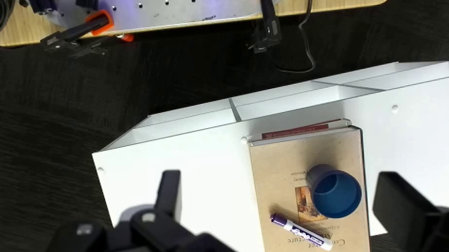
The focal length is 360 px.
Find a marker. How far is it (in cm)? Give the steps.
Location: (319, 240)
Opposite edges: (270, 216), (331, 247)
Size in pixels = √((331 - 270)² + (247 - 216)²) = 68 px
True size ≈ 12.2 cm
Depth = focal length · true size / size in pixels = 360 · 12.2 / 68 = 64.6 cm
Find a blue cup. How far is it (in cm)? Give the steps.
Location: (335, 186)
Opposite edges: (311, 196), (357, 182)
Size in pixels = √((357 - 311)² + (196 - 182)²) = 48 px
True size ≈ 7.7 cm
Depth = focal length · true size / size in pixels = 360 · 7.7 / 48 = 57.8 cm
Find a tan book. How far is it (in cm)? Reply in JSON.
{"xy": [282, 159], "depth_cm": 62.6}
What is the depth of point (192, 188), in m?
0.742
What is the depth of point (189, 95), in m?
1.313
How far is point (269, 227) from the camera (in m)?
0.654
